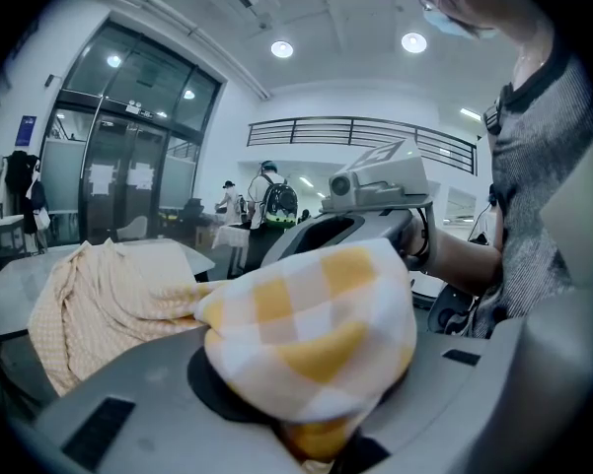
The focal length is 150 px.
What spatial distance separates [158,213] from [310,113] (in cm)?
447.4

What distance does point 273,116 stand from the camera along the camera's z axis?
144.62 inches

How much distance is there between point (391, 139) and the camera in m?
2.702

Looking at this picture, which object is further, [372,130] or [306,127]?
[306,127]

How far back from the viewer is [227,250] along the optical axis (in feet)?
10.327

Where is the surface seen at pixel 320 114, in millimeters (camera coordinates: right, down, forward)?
(616, -3147, 3193)

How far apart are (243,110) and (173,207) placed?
3.424 m

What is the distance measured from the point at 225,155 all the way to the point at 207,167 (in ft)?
2.204

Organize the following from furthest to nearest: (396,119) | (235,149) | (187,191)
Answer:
(235,149)
(187,191)
(396,119)

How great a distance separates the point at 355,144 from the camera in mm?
2990

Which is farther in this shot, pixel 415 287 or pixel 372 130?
pixel 372 130

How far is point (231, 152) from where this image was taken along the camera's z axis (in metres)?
3.758

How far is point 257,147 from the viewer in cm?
391.1

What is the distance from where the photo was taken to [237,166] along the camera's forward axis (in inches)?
161.31

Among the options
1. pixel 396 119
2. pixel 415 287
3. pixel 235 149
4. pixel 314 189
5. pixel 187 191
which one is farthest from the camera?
pixel 314 189

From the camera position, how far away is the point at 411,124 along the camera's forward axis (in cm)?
244.2

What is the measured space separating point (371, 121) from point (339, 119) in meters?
0.757

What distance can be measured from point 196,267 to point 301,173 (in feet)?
14.453

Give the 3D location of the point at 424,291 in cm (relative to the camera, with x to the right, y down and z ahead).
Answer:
(226.3, 94.6, 206.7)

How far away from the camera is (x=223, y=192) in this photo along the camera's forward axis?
3917mm

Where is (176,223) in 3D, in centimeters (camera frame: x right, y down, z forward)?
(-229.5, -27.4, 238.0)

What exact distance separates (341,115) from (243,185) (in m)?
3.487

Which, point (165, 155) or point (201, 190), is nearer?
point (165, 155)
